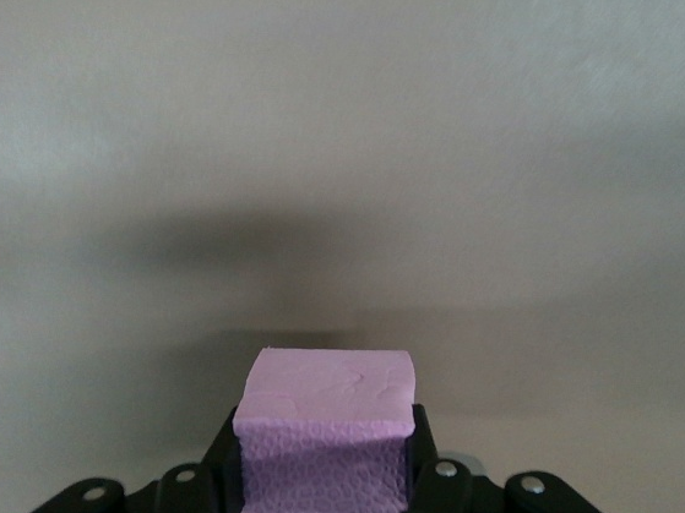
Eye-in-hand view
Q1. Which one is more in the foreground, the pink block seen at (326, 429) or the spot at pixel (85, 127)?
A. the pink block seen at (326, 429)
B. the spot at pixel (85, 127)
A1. A

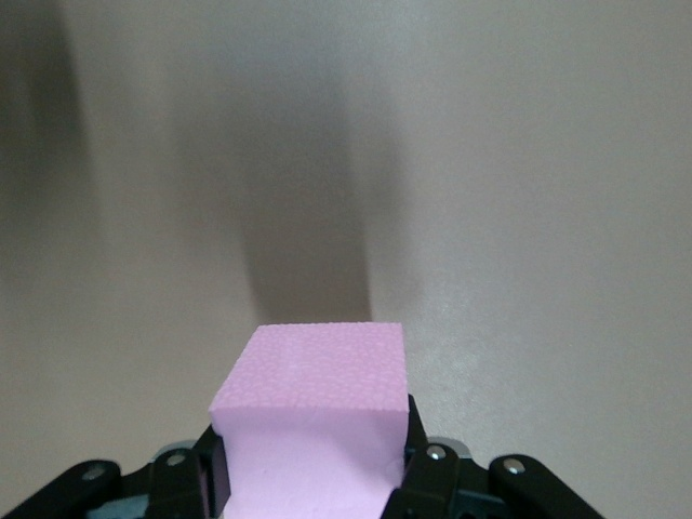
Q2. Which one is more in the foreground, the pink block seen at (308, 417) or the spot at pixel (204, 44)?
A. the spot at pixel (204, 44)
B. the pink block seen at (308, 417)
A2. B

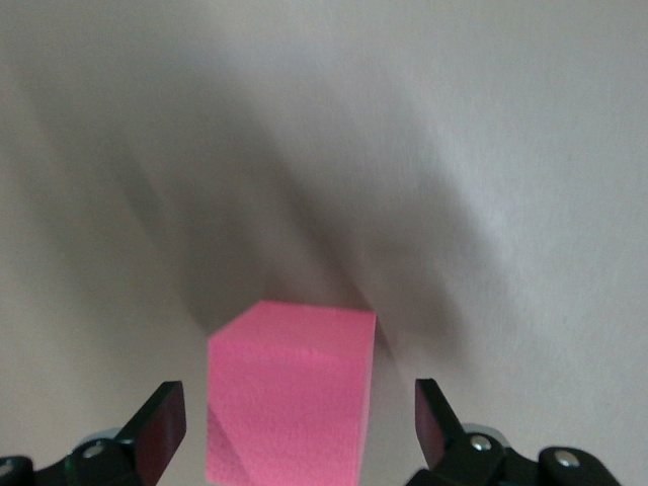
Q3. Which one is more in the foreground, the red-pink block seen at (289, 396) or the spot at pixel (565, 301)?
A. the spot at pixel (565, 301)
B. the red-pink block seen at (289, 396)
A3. B

